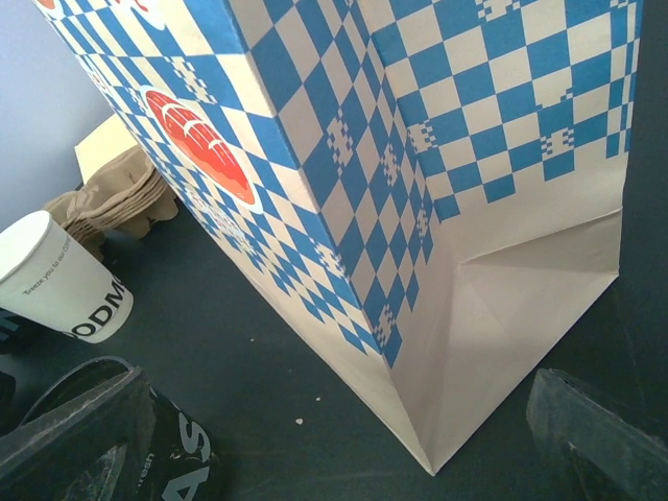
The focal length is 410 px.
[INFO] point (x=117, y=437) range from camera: 8.2 centimeters
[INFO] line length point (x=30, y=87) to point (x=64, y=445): 83.2 centimeters
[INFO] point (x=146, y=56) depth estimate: 9.9 centimeters
